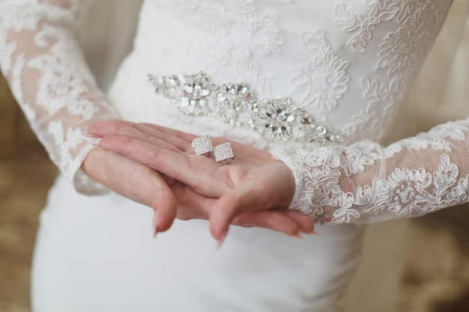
Out of the pair of earring at (210,149) and the silver jewelry at (243,108), the one that is bigger in person is the silver jewelry.
The distance from the pair of earring at (210,149) to the silver jewelry at (243,108) is 3.3 inches.
